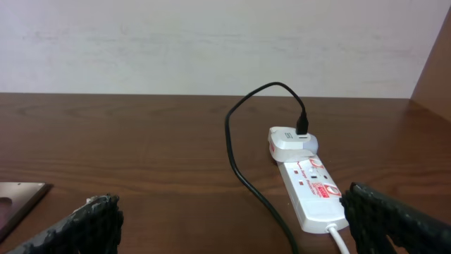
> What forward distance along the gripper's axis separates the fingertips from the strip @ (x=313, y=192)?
15.5 centimeters
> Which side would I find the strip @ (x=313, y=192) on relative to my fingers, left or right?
Right
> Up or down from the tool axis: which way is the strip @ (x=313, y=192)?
Down
